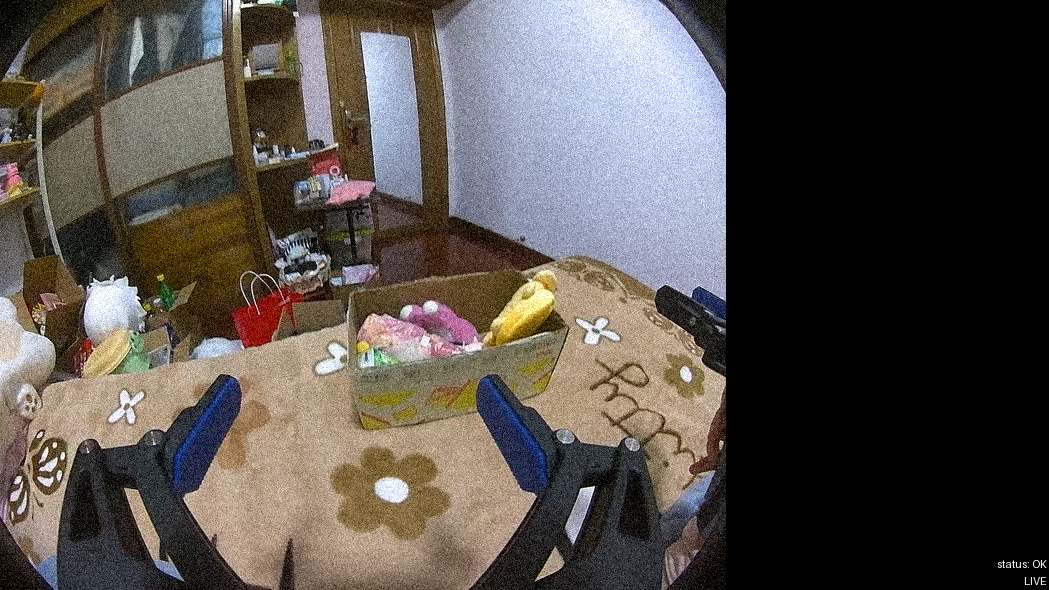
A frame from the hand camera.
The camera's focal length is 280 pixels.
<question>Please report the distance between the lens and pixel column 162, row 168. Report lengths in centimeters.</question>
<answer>90.4 centimeters.</answer>
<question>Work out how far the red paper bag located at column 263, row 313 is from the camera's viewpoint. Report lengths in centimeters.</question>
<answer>About 83.7 centimeters from the camera.</answer>
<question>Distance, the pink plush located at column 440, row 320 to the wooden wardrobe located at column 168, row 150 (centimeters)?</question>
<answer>roughly 125.9 centimeters</answer>
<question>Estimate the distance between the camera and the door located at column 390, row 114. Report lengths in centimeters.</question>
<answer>About 173.4 centimeters from the camera.</answer>
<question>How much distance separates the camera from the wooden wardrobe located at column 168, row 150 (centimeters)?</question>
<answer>Its depth is about 87.7 centimeters.</answer>
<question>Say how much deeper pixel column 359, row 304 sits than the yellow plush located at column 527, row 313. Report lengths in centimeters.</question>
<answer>Just about 12.9 centimeters.</answer>
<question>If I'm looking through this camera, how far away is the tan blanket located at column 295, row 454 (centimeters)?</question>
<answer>Estimated at 28.1 centimeters.</answer>
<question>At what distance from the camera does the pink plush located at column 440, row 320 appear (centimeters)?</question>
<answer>The camera is 33.4 centimeters from the pink plush located at column 440, row 320.</answer>
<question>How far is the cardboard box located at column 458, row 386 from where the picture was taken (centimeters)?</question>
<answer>Approximately 26.9 centimeters.</answer>
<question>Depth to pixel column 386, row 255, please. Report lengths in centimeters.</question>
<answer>Roughly 189.8 centimeters from the viewpoint.</answer>
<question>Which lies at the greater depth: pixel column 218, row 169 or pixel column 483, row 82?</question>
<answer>Pixel column 483, row 82 is further away.</answer>
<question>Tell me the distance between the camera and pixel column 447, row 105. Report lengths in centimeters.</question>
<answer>I'd say 181.0 centimeters.</answer>
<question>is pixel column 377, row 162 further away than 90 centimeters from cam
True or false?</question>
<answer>true</answer>
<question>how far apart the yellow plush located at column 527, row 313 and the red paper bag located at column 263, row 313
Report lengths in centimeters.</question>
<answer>Close to 75.3 centimeters.</answer>
